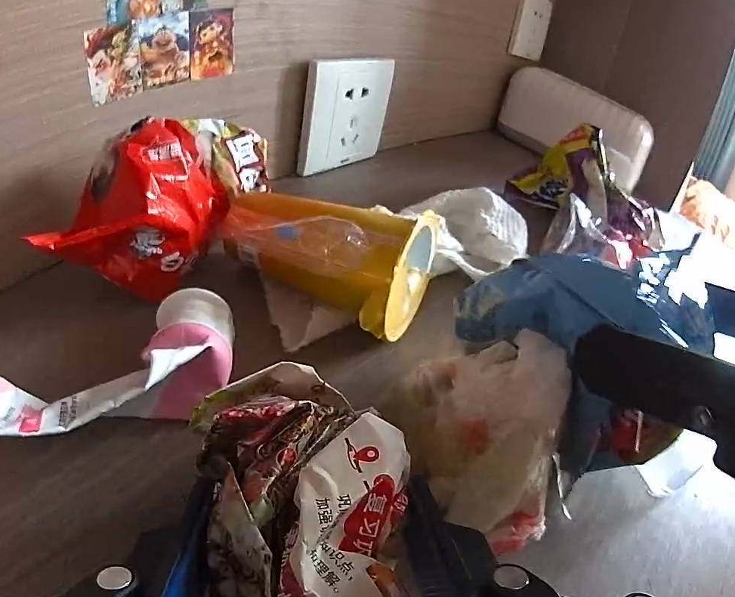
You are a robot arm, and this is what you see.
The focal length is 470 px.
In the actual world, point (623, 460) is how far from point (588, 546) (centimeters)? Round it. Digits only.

5

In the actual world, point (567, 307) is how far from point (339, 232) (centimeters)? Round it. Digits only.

9

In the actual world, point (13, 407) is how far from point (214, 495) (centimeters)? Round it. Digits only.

9

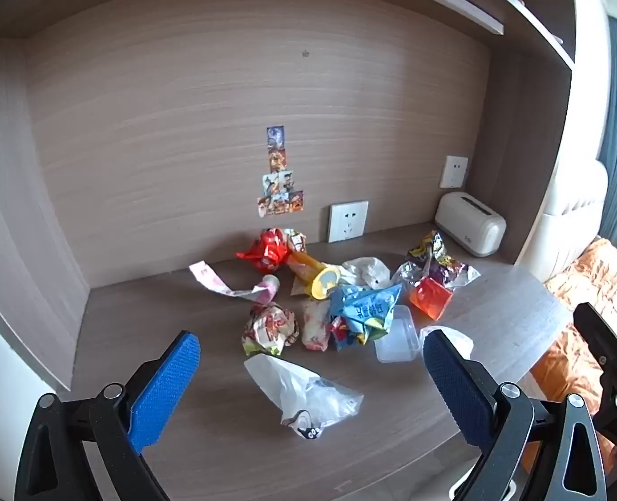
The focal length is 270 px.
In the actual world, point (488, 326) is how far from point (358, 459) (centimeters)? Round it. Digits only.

31

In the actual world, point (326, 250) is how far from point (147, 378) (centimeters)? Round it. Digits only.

48

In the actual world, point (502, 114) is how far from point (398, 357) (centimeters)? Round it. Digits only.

58

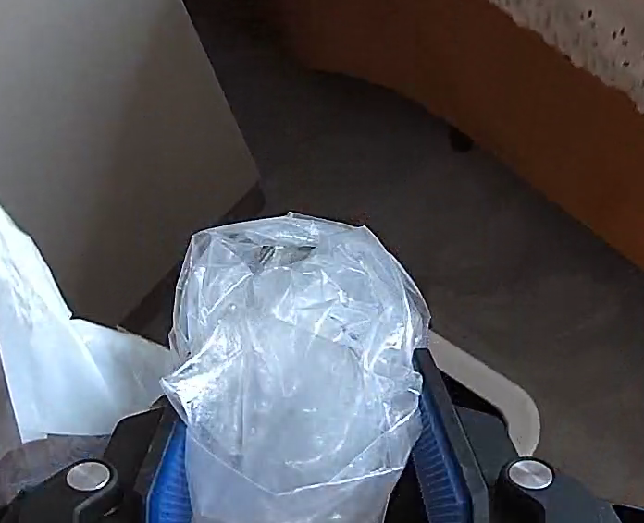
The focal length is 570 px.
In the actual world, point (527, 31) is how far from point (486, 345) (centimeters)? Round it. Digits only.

36

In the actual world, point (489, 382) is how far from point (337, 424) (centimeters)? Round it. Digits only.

24

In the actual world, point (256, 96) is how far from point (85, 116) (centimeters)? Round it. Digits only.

43

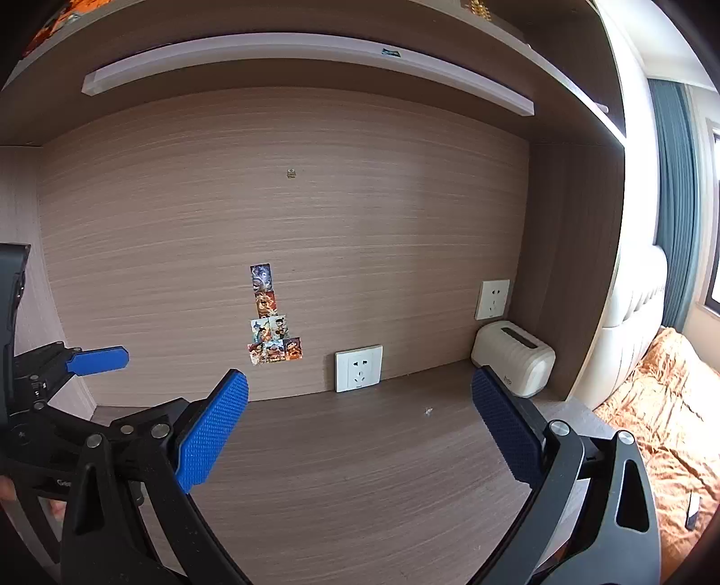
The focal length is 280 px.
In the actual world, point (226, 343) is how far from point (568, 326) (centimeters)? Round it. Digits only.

60

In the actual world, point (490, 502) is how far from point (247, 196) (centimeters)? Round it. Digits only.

51

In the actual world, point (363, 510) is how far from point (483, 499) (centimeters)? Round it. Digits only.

16

